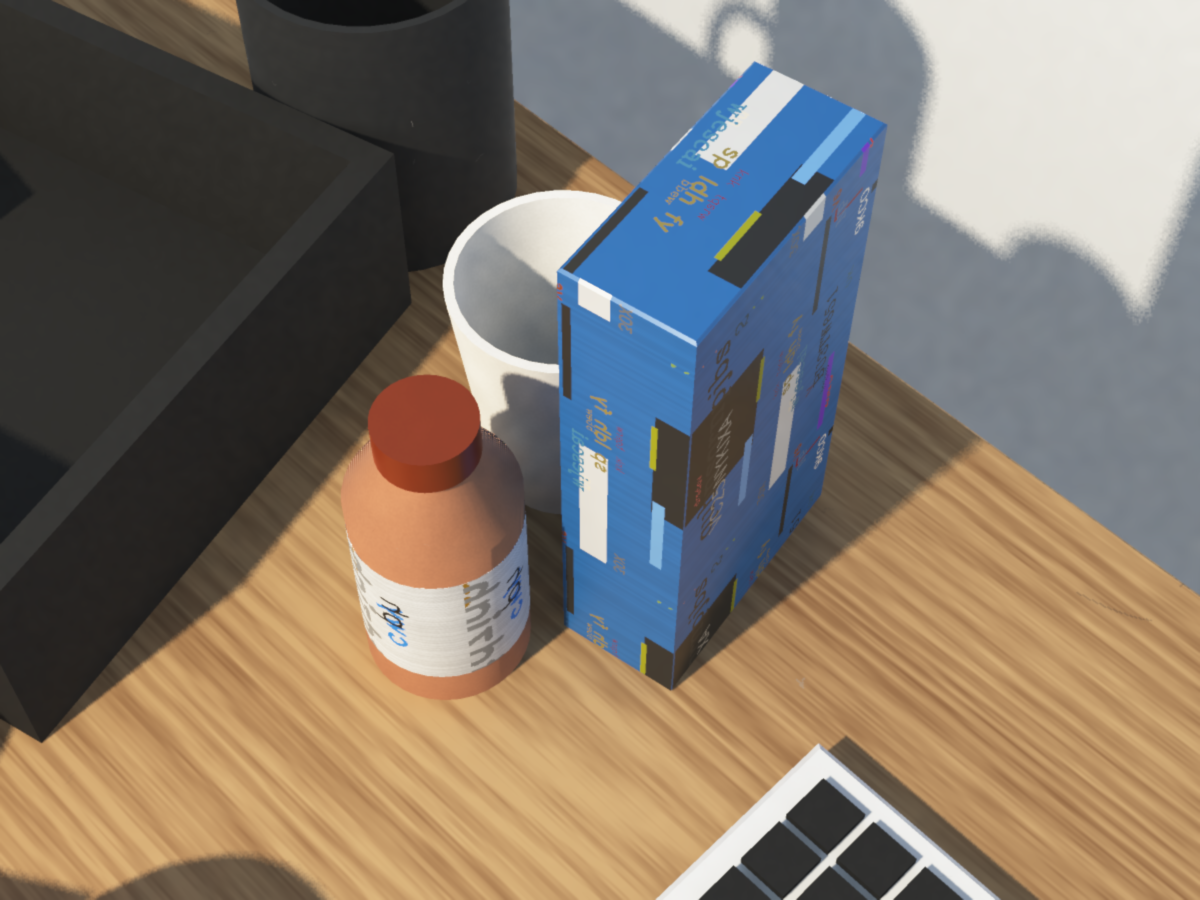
Order the box seen at <708, 365> and the point at <745, 528> by distance to the camera: which is closest?
the box seen at <708, 365>
What distance is the bottle seen at <438, 542> from the camera at?
51.3 centimetres
Compute the depth of the point at <392, 375> in camera coordinates.
65.1 centimetres
Which is the more distant of the point at <45, 141> and the point at <1180, 557>?
the point at <1180, 557>
Report the depth value at the point at <308, 314>.
60.3 centimetres
Compare the point at <798, 518> with the point at <182, 29>: which one is closer to the camera?
the point at <798, 518>
